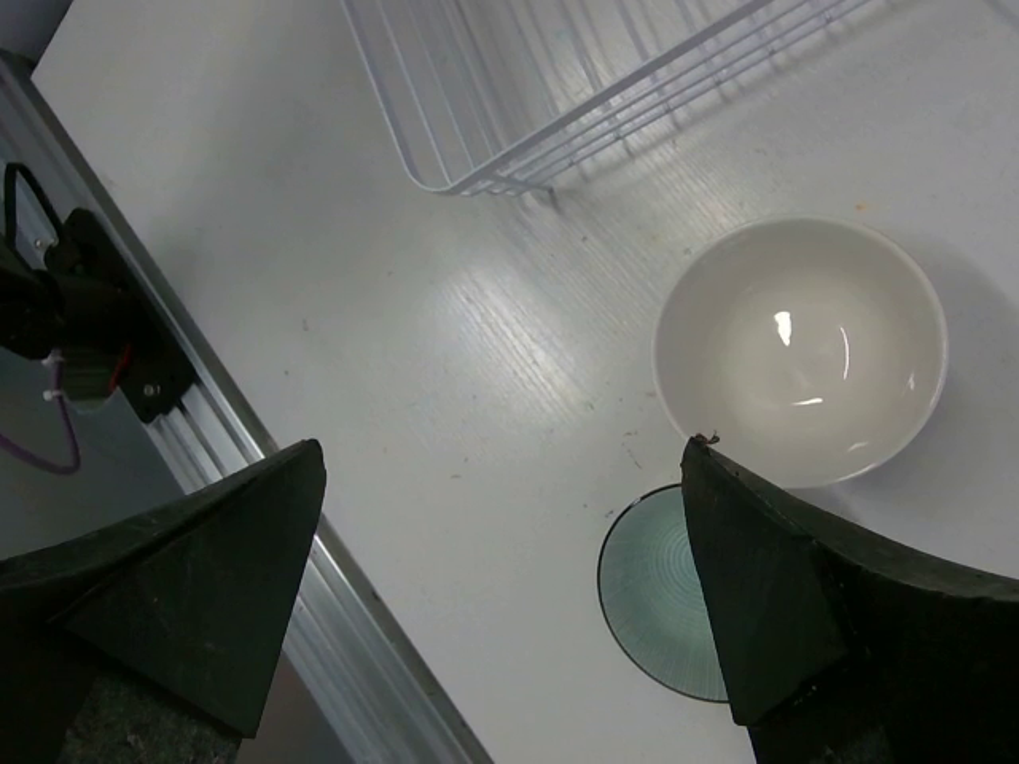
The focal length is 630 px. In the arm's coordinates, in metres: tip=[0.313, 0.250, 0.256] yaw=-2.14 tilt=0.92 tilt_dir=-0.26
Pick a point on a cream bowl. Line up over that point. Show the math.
Cream bowl: at (801, 335)
Going straight down, the gripper lands at: (672, 402)
Gap right in the picture ≈ 0.071 m
Gap up in the picture ≈ 0.038 m
Picture right, in the arm's axes = (cos(yaw), sin(yaw)) = (cos(-2.14), sin(-2.14)) = (-0.539, -0.842)
Picture up, in the arm's axes = (-sin(yaw), cos(yaw)) = (0.842, -0.539)
Move = gap right × picture right + gap up × picture up = 0.071 × (-0.539, -0.842) + 0.038 × (0.842, -0.539) = (-0.006, -0.080) m
Target = tip + move = (0.313, 0.250) + (-0.006, -0.080) = (0.307, 0.170) m
Distance to move = √((-0.006)² + (-0.080)²) = 0.080 m
Already lined up (within 0.02 m)? 0.080 ≥ 0.02, so no
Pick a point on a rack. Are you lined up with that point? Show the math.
Rack: at (500, 94)
Going straight down, the gripper lands at: (672, 402)
Gap right in the picture ≈ -0.110 m
Gap up in the picture ≈ 0.199 m
Picture right, in the arm's axes = (cos(yaw), sin(yaw)) = (cos(-2.14), sin(-2.14)) = (-0.539, -0.842)
Picture up, in the arm's axes = (-sin(yaw), cos(yaw)) = (0.842, -0.539)
Move = gap right × picture right + gap up × picture up = -0.110 × (-0.539, -0.842) + 0.199 × (0.842, -0.539) = (0.227, -0.015) m
Target = tip + move = (0.313, 0.250) + (0.227, -0.015) = (0.540, 0.235) m
Distance to move = √(0.227² + (-0.015)²) = 0.227 m
Lined up (within 0.02 m)? 0.227 ≥ 0.02, so no
